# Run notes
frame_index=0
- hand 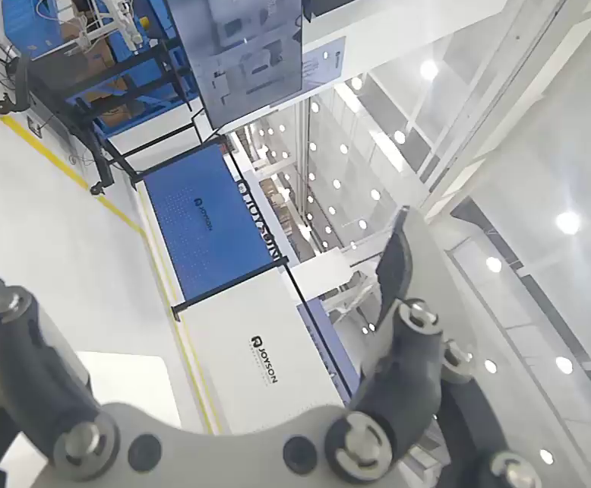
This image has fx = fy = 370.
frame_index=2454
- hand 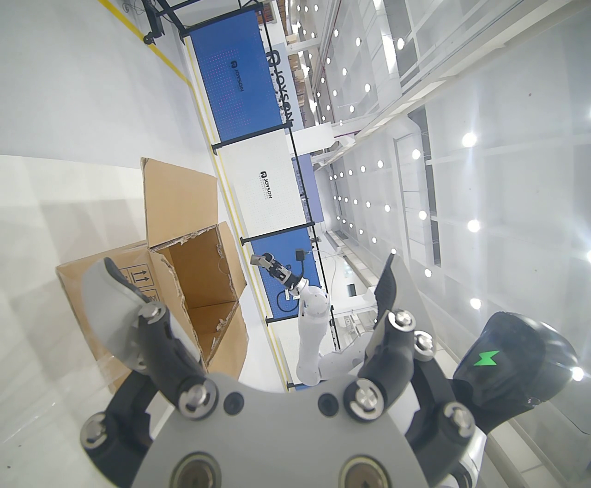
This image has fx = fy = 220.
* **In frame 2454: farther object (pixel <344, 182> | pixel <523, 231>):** Pixel <344, 182>.
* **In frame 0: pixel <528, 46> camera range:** 12.8 ft.
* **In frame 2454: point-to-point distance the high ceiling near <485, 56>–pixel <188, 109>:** 15.1 ft.
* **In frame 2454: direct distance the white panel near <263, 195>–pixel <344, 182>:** 17.3 ft.
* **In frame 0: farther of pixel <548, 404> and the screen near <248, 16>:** Pixel <548, 404>.
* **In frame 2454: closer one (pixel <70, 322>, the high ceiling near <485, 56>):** Pixel <70, 322>.
